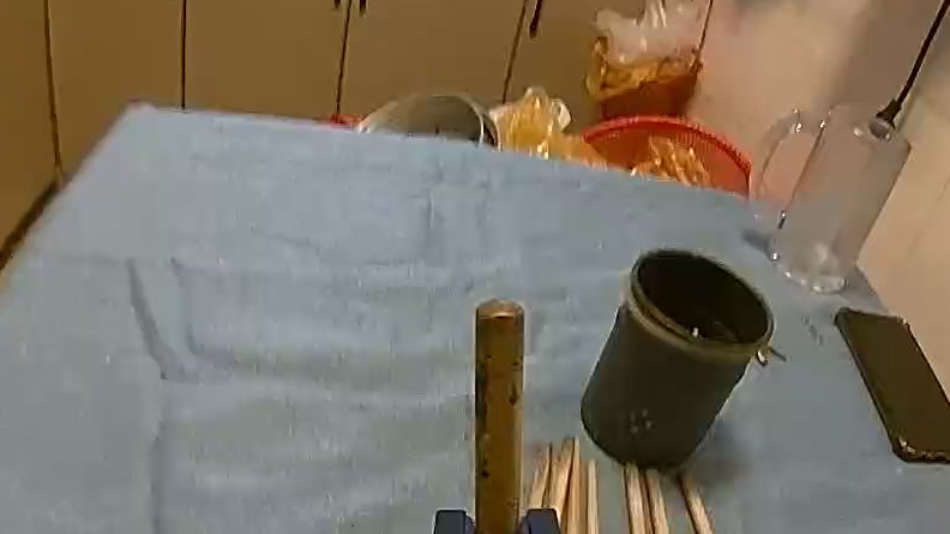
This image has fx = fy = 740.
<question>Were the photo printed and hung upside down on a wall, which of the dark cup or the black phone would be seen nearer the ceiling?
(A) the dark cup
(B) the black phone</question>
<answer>(B) the black phone</answer>
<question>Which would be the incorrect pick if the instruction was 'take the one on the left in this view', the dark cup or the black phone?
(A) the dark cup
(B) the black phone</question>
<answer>(B) the black phone</answer>
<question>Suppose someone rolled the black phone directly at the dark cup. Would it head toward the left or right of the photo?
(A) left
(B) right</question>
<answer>(A) left</answer>
